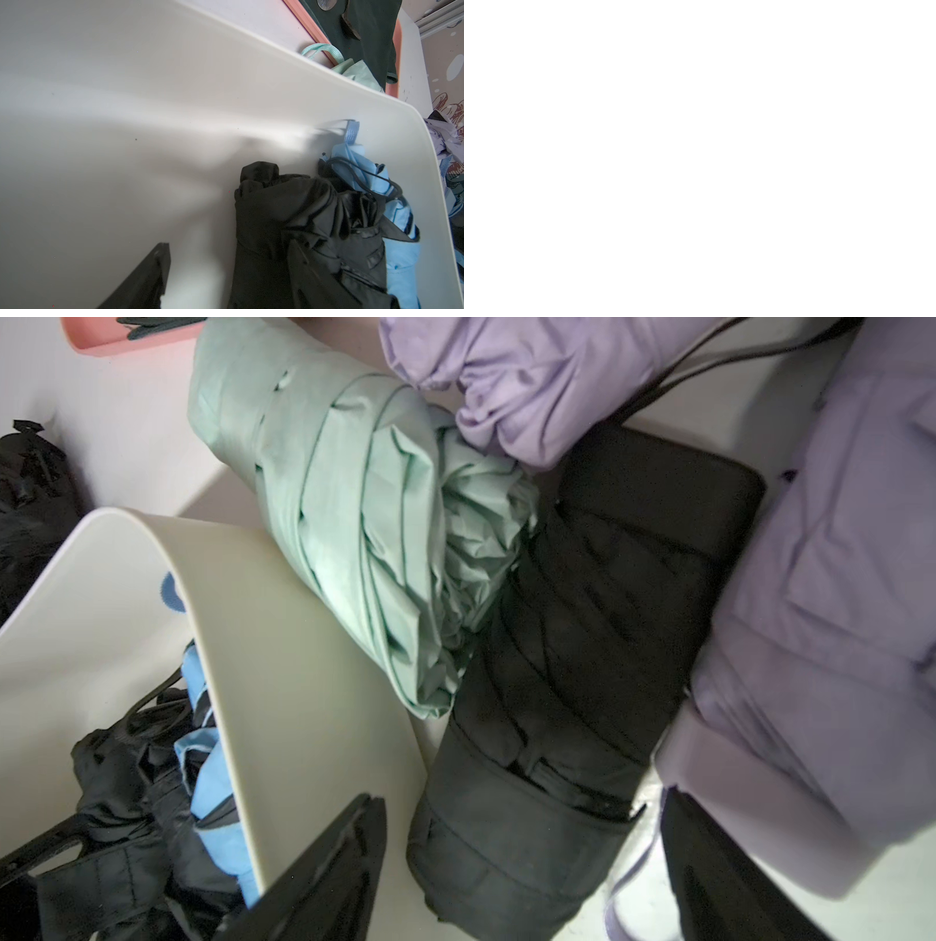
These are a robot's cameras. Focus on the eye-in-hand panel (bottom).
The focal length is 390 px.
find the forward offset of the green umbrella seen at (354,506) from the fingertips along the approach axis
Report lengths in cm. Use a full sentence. In the pointing direction, the distance still to close between the jaws and the green umbrella seen at (354,506) is 4.1 cm.
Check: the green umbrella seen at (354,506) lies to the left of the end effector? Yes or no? yes
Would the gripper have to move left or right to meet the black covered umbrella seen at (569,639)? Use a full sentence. With the gripper as reference, the black covered umbrella seen at (569,639) sits to the right.
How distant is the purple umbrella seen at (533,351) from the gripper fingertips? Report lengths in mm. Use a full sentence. The separation between the fingertips and the purple umbrella seen at (533,351) measures 101 mm.
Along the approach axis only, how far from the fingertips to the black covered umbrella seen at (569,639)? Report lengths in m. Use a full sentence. Depth-wise, along the approach, the black covered umbrella seen at (569,639) lies in front of the fingers by 0.028 m.
